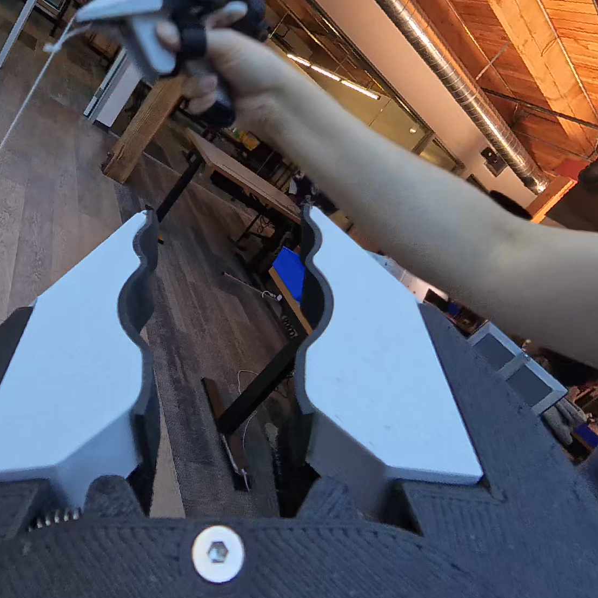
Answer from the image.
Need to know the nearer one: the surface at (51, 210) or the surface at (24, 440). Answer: the surface at (24, 440)
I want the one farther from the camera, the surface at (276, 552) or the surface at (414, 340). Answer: the surface at (414, 340)
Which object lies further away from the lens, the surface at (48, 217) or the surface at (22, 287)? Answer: the surface at (48, 217)
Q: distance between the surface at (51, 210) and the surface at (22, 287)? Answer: 0.84 m
